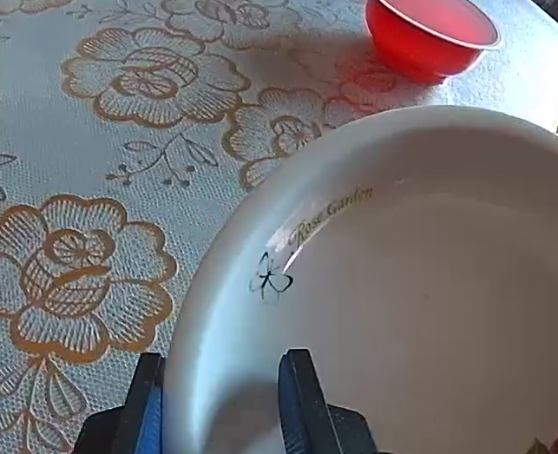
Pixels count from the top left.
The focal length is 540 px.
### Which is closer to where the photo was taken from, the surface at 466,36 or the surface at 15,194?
That's the surface at 15,194.

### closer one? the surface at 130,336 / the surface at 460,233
The surface at 460,233, by the look of it.

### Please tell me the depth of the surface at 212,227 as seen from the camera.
I'd say 25.1 cm.

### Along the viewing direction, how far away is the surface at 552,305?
Somewhere near 14.4 cm.

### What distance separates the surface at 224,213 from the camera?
Estimated at 25.8 cm.

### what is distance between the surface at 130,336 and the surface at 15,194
approx 9.3 cm

